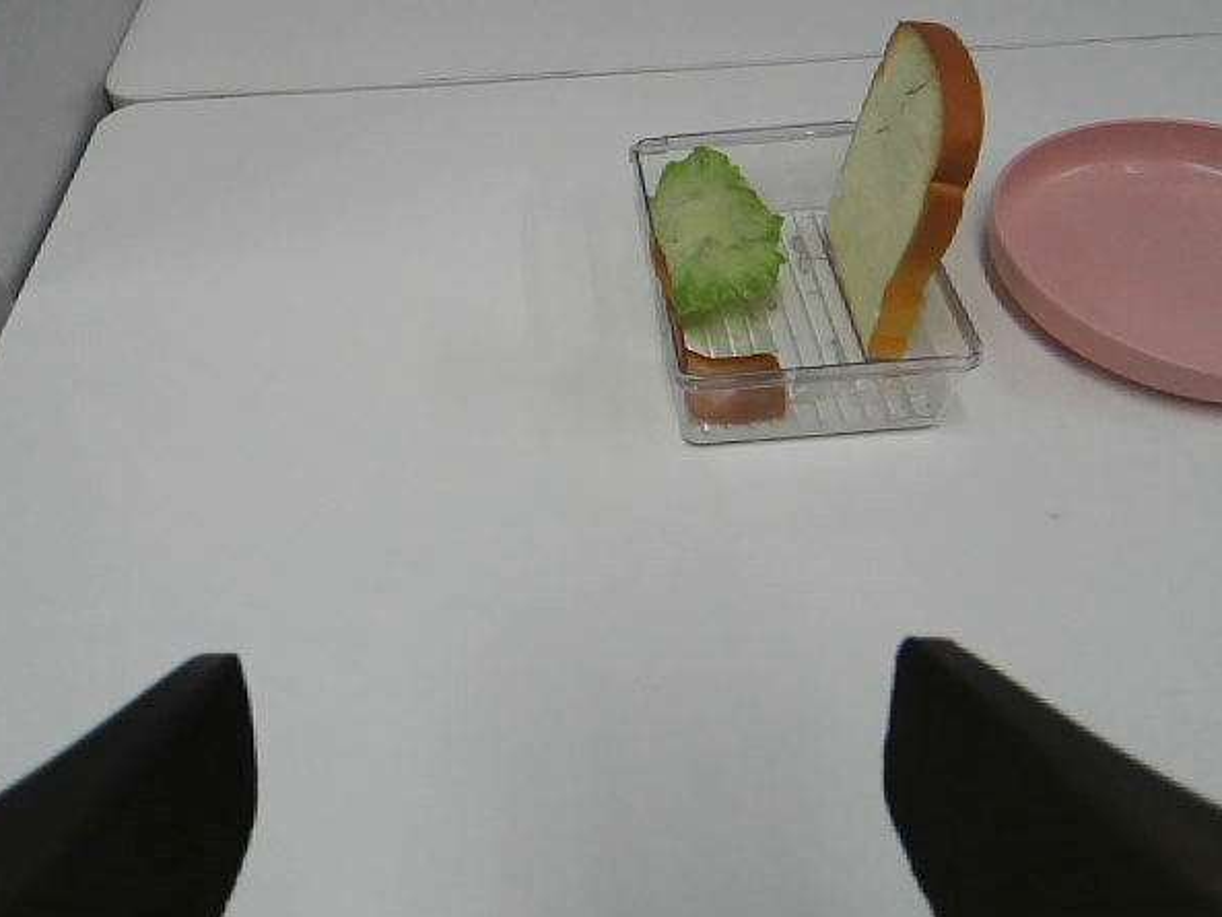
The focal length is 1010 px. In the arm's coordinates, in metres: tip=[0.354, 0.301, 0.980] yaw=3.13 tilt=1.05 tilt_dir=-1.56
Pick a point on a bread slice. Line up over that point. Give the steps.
Bread slice: at (911, 155)
Where the gripper would land: below the image
Error right in the image ≈ 0.154 m
Error up in the image ≈ 0.337 m
Image right, in the arm's axes = (cos(yaw), sin(yaw)) = (cos(3.13), sin(3.13)) = (-1.000, 0.012)
Image up, in the arm's axes = (-sin(yaw), cos(yaw)) = (-0.012, -1.000)
Move = error right × image right + error up × image up = 0.154 × (-1.000, 0.012) + 0.337 × (-0.012, -1.000) = (-0.158, -0.335) m
New position = tip + move = (0.354, 0.301) + (-0.158, -0.335) = (0.196, -0.034) m
Distance to move = √((-0.158)² + (-0.335)²) = 0.370 m
Lined up already (within 0.02 m)? 0.370 ≥ 0.02, so no
